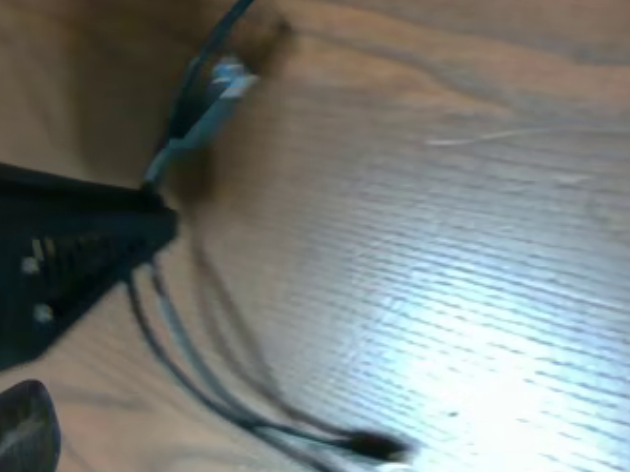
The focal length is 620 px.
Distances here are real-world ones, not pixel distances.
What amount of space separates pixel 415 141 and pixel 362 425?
0.13 meters

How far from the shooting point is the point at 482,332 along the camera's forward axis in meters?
0.23

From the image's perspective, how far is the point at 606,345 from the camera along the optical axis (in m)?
0.21

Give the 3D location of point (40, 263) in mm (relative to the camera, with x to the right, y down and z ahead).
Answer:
(-102, 10, 236)

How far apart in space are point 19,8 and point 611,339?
12.78 inches

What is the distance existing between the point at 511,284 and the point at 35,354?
18.0cm

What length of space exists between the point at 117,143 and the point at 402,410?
18.8cm

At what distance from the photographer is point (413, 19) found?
21.8 cm

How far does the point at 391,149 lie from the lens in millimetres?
234

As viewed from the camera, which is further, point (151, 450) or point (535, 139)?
point (151, 450)

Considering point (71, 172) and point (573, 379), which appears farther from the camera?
point (71, 172)

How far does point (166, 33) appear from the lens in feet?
0.92

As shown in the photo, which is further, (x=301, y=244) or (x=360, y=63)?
(x=301, y=244)

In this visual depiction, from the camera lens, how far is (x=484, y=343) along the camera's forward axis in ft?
0.76

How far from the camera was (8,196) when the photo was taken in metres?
0.23

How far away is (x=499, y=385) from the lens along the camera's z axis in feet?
0.76

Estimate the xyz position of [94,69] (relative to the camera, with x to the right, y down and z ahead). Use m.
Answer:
(-0.109, -0.083, 0.309)

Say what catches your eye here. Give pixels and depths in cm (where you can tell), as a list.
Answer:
- cable [242, 417]
- end plug [375, 442]: 26.8 cm
